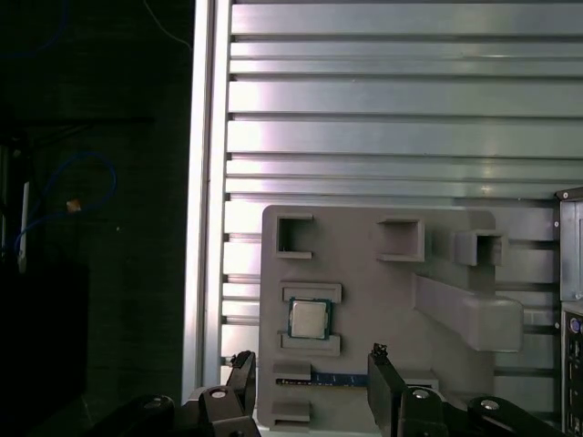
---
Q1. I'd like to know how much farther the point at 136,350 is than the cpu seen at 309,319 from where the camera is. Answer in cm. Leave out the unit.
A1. 90.8

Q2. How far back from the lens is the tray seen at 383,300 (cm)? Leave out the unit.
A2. 33.8

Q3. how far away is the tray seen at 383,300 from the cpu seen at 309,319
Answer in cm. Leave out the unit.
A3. 7.3

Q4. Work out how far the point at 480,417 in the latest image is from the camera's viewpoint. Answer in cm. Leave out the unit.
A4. 10.1

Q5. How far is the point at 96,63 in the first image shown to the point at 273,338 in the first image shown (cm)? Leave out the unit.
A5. 135.8

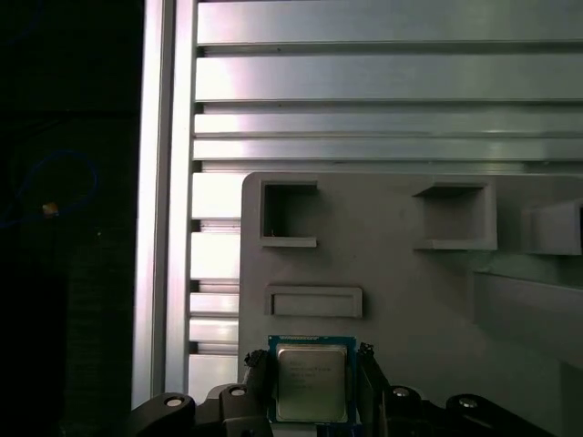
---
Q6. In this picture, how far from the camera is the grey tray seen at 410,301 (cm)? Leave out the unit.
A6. 22.5

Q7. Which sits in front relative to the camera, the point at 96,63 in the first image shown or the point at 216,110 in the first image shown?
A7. point at 216,110 in the first image shown

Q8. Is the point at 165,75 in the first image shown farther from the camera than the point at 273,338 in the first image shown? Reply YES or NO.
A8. YES.

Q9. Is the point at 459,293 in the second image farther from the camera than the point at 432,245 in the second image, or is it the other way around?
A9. point at 459,293 in the second image

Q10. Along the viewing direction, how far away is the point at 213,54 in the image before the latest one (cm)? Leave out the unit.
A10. 36.3

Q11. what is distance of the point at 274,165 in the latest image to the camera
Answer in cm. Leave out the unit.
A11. 24.4

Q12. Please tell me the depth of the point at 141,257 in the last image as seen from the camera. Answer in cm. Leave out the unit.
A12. 24.1

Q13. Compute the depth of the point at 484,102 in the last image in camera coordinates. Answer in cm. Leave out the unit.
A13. 23.8

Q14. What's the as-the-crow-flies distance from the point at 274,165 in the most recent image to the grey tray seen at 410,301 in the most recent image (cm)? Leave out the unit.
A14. 12.4

